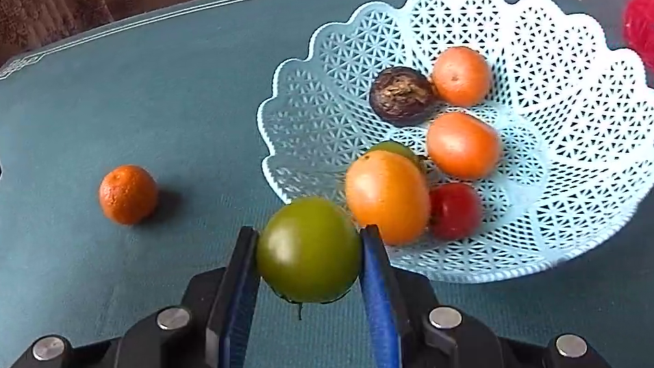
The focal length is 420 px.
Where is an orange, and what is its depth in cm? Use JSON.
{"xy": [387, 197], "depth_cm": 17.5}
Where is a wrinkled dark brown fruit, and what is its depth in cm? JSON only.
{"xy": [402, 97], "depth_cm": 25.4}
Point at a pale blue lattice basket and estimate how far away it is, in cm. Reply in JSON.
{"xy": [573, 109], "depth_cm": 22.4}
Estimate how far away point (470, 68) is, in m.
0.247
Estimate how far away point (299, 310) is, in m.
0.191
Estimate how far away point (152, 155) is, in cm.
30.7
